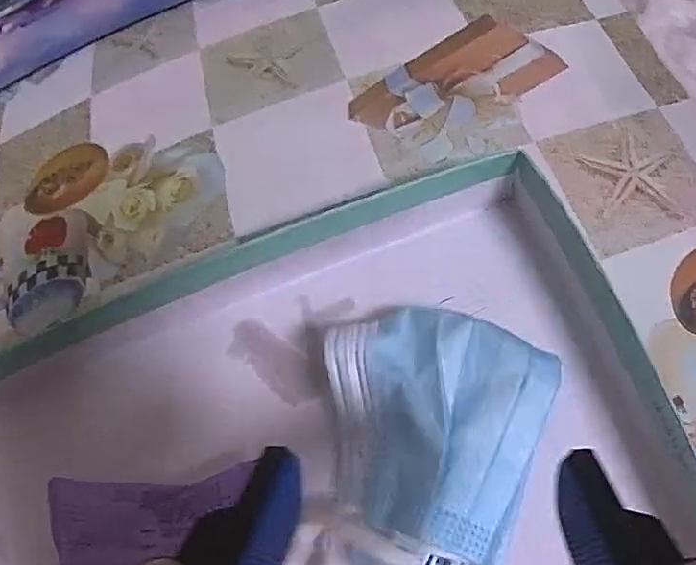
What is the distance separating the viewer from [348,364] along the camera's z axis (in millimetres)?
188

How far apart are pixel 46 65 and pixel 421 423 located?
1.040 ft

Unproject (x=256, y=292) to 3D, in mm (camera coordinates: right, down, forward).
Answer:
(-35, 4, 226)

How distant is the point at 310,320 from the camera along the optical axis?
0.220m

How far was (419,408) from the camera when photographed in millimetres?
178

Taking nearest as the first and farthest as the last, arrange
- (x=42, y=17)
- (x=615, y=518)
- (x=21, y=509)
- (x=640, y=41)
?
(x=615, y=518), (x=21, y=509), (x=640, y=41), (x=42, y=17)

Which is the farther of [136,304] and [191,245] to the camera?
[191,245]

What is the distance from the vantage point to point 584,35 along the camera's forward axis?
261mm

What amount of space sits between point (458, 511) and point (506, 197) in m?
0.123

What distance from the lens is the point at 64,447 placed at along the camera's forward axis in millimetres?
215

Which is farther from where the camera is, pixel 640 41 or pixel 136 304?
pixel 640 41

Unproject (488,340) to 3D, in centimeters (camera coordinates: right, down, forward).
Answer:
(4.5, 1.9, 18.7)

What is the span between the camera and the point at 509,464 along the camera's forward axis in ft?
0.554

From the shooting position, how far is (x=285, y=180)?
9.85 inches

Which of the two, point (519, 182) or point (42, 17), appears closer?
point (519, 182)

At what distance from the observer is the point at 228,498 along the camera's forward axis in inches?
7.39

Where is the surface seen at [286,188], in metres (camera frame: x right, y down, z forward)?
(-0.026, -0.040, 0.248)

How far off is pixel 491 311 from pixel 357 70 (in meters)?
0.135

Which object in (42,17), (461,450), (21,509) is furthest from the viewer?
(42,17)

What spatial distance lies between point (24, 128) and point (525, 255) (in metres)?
0.284

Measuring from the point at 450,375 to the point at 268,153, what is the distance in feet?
0.440

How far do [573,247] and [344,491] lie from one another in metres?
0.114

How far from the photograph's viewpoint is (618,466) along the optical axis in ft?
0.589
